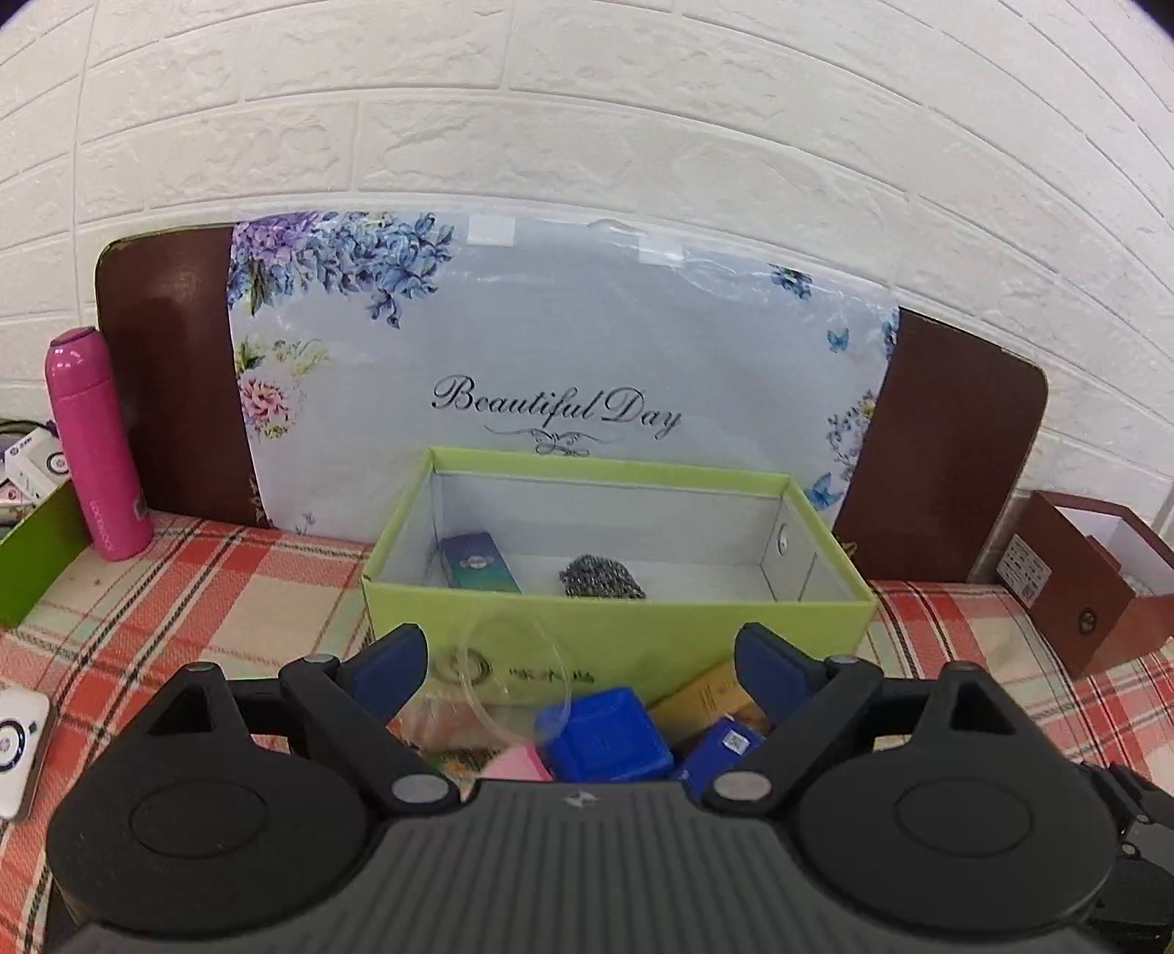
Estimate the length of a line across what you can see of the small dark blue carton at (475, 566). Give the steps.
Physical span ≈ 4.3 cm
Opposite edges: (446, 573), (504, 560)
Span in pixels = √((504 - 446)² + (573 - 560)²) = 59 px
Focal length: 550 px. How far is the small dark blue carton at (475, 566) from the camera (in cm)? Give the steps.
Depth = focal length × physical span / span in pixels = 550 × 4.3 / 59 = 40.1 cm
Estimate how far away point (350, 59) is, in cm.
25.3
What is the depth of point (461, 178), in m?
0.308
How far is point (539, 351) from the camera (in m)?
0.351
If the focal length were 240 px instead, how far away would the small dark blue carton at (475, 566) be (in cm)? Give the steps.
Depth = focal length × physical span / span in pixels = 240 × 4.3 / 59 = 17.5 cm
